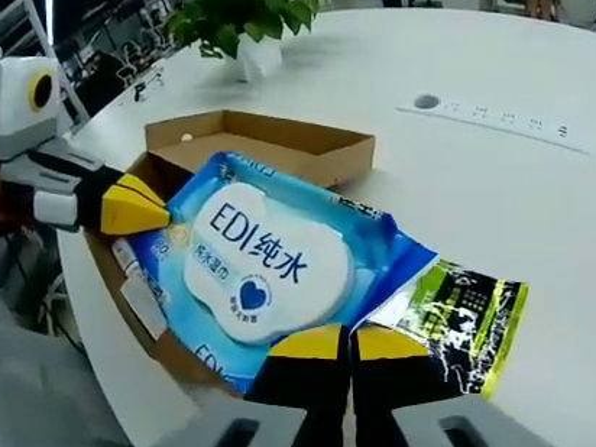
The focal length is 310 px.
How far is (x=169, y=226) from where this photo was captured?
0.638 feet

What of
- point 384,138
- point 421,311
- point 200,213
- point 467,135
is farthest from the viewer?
point 384,138

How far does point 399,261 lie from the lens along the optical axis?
121 millimetres

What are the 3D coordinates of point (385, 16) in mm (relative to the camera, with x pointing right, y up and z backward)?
(251, 640, -756)

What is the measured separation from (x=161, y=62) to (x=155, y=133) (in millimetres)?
966

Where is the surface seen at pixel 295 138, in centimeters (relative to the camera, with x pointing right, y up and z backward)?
(-0.5, 11.5, -40.1)

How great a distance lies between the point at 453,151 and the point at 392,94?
0.580 ft

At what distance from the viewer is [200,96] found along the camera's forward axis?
76.6 centimetres

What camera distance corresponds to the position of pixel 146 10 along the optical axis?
462.1 centimetres

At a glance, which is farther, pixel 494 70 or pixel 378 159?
pixel 494 70

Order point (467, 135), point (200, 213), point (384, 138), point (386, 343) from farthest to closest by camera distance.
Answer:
1. point (384, 138)
2. point (467, 135)
3. point (200, 213)
4. point (386, 343)

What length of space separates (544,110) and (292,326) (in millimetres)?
444

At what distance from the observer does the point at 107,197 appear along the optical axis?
0.165m

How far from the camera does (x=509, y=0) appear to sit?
1664mm

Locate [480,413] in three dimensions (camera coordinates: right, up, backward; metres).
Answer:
(0.038, -0.045, -0.050)

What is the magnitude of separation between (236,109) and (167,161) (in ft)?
0.955

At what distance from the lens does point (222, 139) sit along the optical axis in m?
0.463

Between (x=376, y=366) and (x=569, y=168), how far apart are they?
34.4 centimetres

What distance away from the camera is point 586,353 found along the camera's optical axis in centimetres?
14.3

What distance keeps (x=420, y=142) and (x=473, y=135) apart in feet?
0.240

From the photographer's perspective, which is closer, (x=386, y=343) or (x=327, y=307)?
(x=386, y=343)

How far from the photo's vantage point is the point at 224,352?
14.1cm
